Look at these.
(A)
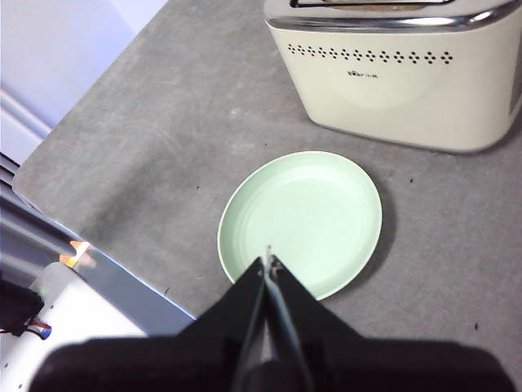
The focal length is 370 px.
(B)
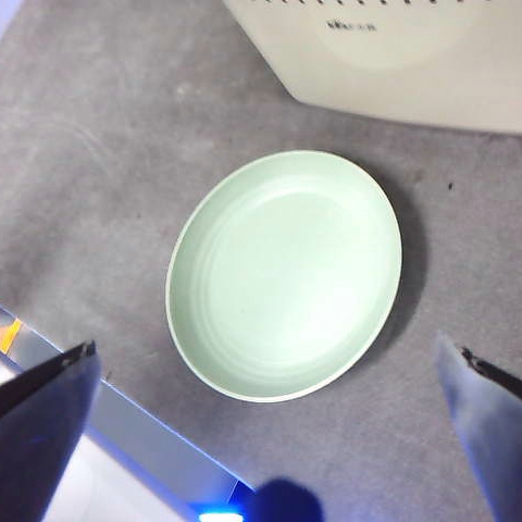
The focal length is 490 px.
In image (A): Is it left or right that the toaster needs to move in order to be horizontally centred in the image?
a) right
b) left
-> b
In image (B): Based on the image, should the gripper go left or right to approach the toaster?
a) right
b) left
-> a
